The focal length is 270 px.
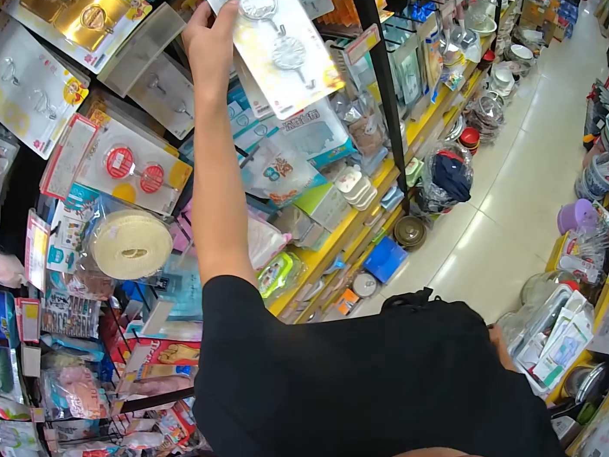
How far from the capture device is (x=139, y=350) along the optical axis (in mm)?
423

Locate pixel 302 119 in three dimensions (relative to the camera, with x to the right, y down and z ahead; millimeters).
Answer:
(-8, -250, 577)

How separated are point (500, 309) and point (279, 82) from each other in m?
1.576

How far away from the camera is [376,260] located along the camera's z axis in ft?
4.353

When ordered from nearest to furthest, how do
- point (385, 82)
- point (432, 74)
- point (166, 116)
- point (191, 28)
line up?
point (191, 28) < point (166, 116) < point (385, 82) < point (432, 74)

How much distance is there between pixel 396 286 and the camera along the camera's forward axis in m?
1.533

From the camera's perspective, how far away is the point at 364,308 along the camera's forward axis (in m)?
1.436

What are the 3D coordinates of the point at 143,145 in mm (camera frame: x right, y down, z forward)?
(-246, -124, 334)

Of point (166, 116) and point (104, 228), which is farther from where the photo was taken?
point (166, 116)

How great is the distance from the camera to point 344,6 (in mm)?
422

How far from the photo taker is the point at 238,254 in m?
0.363

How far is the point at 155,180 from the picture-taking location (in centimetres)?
37.6

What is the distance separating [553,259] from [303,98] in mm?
1599

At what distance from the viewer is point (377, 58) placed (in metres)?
0.497

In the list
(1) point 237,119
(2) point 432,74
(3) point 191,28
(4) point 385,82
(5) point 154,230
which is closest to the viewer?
(3) point 191,28

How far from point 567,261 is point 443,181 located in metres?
0.886

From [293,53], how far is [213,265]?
0.290 m

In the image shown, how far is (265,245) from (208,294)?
0.366 metres

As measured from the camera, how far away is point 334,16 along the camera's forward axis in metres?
0.452

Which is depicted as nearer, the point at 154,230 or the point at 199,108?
the point at 199,108

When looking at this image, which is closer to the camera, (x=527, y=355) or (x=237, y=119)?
(x=237, y=119)

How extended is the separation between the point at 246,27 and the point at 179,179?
0.929ft

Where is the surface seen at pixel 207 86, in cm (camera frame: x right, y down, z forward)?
(-11.1, -15.9, 25.5)
